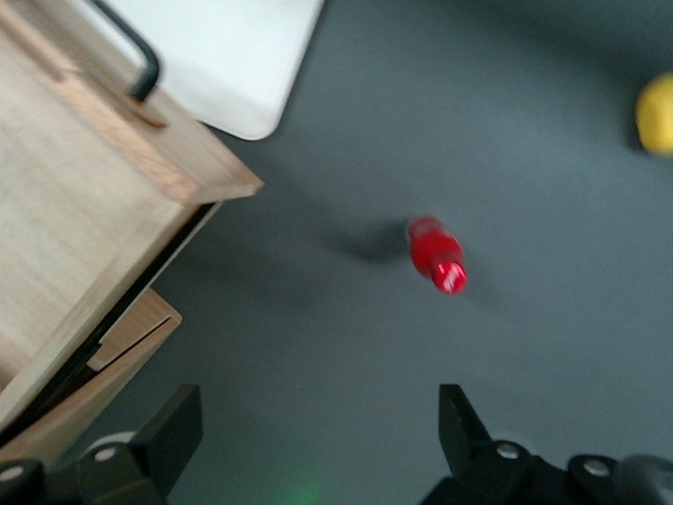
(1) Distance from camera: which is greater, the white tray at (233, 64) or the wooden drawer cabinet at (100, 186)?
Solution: the white tray
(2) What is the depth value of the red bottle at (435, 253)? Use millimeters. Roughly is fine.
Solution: 392 millimeters
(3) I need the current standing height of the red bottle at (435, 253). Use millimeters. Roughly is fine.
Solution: 187 millimeters
